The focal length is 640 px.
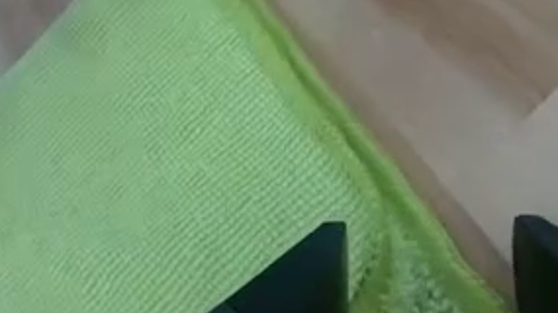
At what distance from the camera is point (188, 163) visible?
5.91 inches

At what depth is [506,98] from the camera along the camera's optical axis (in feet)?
0.364

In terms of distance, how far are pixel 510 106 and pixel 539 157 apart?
0.037ft

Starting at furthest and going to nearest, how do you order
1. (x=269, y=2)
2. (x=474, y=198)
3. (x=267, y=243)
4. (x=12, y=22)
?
(x=12, y=22) > (x=269, y=2) > (x=267, y=243) > (x=474, y=198)

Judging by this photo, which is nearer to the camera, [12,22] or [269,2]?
[269,2]

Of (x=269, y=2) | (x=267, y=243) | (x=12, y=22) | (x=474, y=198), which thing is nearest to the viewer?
(x=474, y=198)

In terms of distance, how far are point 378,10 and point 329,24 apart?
1.2cm

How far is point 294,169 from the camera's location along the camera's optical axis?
0.132 metres

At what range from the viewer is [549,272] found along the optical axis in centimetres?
8.4

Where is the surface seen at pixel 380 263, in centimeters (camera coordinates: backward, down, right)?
(-11.4, 1.9, 1.9)

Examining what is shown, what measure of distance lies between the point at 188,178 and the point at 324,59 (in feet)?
0.135

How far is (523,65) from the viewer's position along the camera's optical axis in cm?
11.1

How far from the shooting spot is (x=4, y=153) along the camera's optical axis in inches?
7.61

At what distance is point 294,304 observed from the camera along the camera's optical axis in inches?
2.91

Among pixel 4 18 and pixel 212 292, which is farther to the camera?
pixel 4 18

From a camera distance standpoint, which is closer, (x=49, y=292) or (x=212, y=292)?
(x=212, y=292)

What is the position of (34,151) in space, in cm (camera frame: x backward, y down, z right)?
(-18.6, -0.2, -6.6)

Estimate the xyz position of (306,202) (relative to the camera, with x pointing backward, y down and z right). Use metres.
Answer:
(-0.128, 0.009, 0.006)

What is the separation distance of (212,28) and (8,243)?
0.258 feet

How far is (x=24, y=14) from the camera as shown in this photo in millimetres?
216

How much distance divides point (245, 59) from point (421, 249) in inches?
2.56

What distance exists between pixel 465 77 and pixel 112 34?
0.107 meters

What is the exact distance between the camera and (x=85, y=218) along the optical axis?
16.4 centimetres
